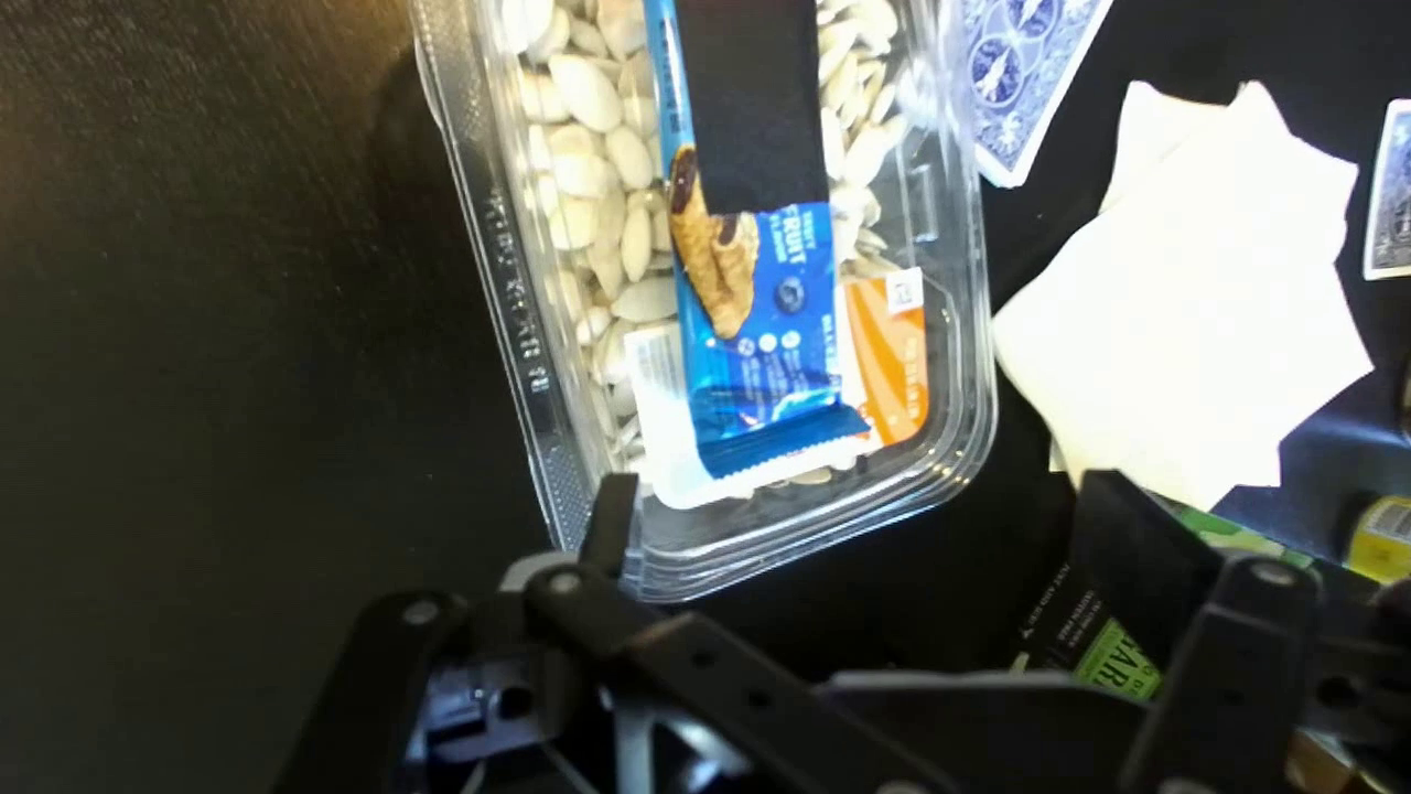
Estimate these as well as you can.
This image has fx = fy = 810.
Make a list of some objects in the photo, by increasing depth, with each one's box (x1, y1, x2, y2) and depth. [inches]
- blue snack bar: [646, 0, 868, 478], 7.7 in
- white pumpkin seed: [525, 7, 571, 64], 8.3 in
- white pumpkin seed: [549, 54, 623, 132], 8.4 in
- white pumpkin seed: [519, 72, 570, 124], 8.4 in
- white pumpkin seed: [570, 19, 608, 57], 8.4 in
- white pumpkin seed: [605, 126, 654, 190], 8.6 in
- white pumpkin seed: [549, 196, 599, 250], 8.7 in
- white pumpkin seed: [821, 52, 859, 111], 8.8 in
- white pumpkin seed: [585, 238, 624, 300], 8.9 in
- white pumpkin seed: [621, 206, 653, 282], 8.9 in
- white pumpkin seed: [651, 210, 672, 253], 9.0 in
- white pumpkin seed: [612, 278, 677, 323], 9.1 in
- white pumpkin seed: [844, 125, 894, 185], 9.1 in
- white pumpkin seed: [575, 305, 612, 346], 9.2 in
- clear plastic container: [412, 0, 997, 602], 9.2 in
- blue playing card: [962, 0, 1111, 187], 11.8 in
- white paper napkin: [994, 84, 1371, 509], 14.4 in

